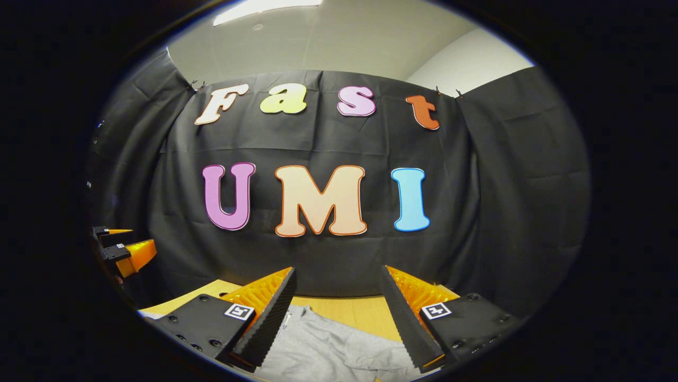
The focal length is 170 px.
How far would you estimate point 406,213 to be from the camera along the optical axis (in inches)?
27.09

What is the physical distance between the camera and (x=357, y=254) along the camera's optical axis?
2.139ft

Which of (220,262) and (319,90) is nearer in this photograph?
(220,262)

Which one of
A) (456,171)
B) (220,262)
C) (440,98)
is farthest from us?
(440,98)

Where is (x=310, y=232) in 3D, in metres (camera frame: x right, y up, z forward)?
(-0.117, -0.168, 0.656)

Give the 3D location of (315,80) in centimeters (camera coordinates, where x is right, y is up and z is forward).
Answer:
(-13.2, 70.9, 73.0)

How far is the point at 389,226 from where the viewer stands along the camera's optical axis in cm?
67.8

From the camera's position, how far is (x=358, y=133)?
0.738 metres

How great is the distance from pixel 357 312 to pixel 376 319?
84 mm

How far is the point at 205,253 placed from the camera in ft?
1.939

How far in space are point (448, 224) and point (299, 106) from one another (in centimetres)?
95.0

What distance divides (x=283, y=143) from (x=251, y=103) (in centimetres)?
34.7

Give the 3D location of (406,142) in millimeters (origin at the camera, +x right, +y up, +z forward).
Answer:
(319, 290, 747)

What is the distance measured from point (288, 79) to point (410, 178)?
87.9 centimetres

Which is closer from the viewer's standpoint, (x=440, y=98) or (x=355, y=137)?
(x=355, y=137)

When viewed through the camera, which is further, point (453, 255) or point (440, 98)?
point (440, 98)

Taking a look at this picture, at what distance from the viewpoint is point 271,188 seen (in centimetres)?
64.9

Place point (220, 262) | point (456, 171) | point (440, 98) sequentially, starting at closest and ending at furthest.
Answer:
1. point (220, 262)
2. point (456, 171)
3. point (440, 98)

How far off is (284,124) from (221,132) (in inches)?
13.12

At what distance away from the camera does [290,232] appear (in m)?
0.642

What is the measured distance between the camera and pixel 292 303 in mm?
560

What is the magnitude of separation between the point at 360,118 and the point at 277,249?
0.777 meters

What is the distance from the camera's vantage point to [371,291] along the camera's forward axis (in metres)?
0.629
